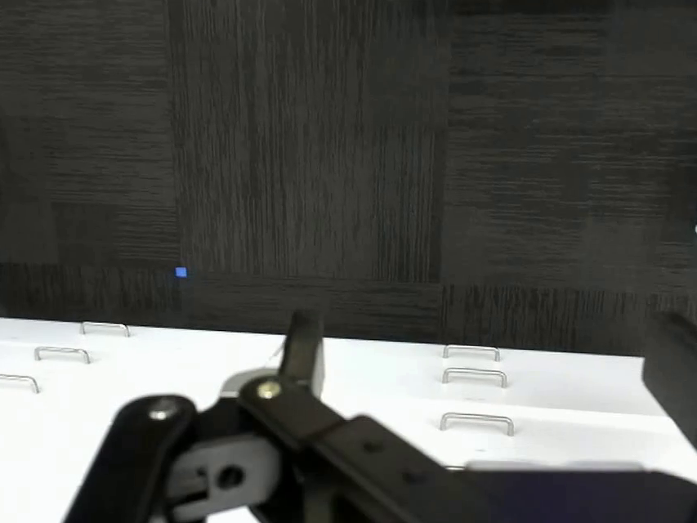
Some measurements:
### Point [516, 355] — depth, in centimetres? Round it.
122 centimetres

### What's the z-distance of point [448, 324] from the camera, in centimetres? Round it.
139 centimetres

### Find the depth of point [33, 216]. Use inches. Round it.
59 inches

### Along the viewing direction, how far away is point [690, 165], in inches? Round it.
48 inches

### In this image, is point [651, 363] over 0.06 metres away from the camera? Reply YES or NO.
YES

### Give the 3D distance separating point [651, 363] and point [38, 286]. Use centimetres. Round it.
164 centimetres

